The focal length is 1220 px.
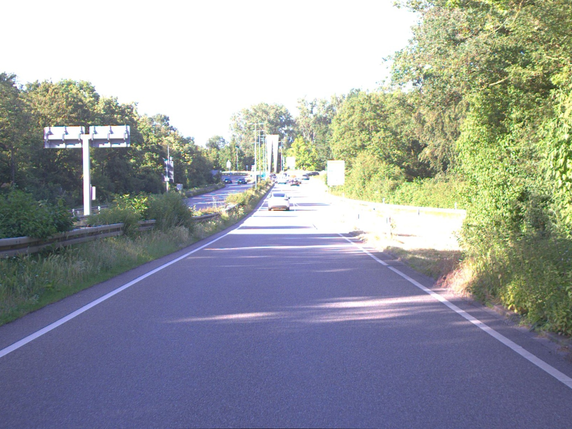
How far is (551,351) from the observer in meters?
12.7

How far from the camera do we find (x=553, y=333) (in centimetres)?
1379

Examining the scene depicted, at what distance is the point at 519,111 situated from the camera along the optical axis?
115 ft

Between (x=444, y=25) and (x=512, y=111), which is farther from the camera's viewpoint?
(x=512, y=111)

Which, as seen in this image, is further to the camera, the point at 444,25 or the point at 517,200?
the point at 517,200

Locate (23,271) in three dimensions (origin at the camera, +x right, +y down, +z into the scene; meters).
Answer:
(-3.62, 0.78, 16.89)

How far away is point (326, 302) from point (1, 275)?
4.78m

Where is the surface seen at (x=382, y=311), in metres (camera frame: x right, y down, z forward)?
(1.34, 1.35, 17.04)

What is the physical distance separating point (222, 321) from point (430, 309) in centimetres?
358

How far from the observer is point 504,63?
34.5 meters

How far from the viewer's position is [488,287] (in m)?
18.3

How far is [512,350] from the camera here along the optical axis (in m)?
12.9

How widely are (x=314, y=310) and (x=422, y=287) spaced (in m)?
5.25

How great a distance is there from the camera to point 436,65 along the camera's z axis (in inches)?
1140

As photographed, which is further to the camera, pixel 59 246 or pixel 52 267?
pixel 59 246

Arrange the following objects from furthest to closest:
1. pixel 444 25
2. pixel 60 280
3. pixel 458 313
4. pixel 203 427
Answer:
pixel 444 25 → pixel 60 280 → pixel 458 313 → pixel 203 427

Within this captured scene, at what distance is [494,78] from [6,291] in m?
20.4

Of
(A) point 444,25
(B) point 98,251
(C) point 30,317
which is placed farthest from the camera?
(A) point 444,25

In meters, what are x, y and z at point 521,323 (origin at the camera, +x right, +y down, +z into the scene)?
(2.93, 1.34, 15.27)

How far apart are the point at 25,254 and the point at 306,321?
5.78 m

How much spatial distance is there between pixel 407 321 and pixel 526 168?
20572mm

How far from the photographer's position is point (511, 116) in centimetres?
3575

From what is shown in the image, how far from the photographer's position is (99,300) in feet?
59.7
